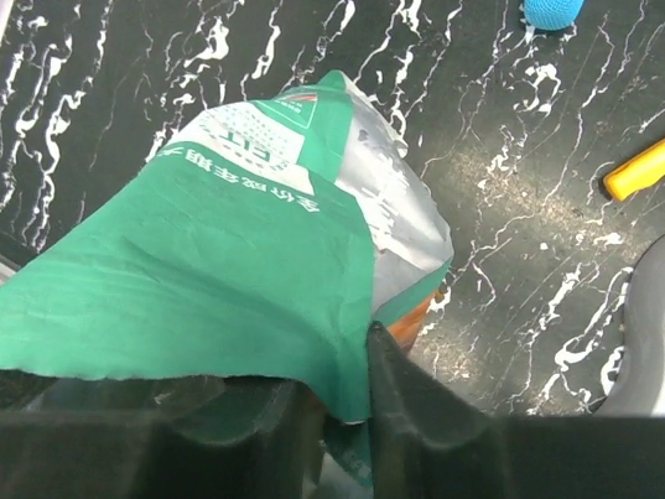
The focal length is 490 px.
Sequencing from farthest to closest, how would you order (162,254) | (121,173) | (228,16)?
(121,173) > (228,16) > (162,254)

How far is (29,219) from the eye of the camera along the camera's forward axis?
1.812 feet

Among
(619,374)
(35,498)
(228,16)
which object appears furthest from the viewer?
(228,16)

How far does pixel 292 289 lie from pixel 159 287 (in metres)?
0.036

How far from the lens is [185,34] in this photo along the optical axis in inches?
19.28

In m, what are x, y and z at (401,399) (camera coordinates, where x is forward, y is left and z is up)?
(0.085, -0.012, -0.027)

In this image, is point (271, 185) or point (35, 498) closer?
point (35, 498)

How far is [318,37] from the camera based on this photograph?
1.502ft

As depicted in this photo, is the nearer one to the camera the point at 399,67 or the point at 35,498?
the point at 35,498

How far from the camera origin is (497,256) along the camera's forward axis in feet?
1.417

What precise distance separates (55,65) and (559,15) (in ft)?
1.628

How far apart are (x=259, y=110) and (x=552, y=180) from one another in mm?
306

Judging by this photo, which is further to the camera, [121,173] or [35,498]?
[121,173]

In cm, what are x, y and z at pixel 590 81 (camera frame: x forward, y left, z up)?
(40.4, -21.6, 14.1)

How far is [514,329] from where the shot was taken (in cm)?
43.2

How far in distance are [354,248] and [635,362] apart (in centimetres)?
35.3

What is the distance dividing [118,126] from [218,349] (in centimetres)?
48.0

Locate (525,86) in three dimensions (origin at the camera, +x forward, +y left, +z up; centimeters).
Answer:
(41.7, -16.6, 14.0)

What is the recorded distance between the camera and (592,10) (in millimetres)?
400

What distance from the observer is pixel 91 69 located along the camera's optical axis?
518 millimetres

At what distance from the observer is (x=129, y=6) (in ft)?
1.649

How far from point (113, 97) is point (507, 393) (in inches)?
19.38

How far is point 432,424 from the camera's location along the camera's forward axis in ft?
0.239
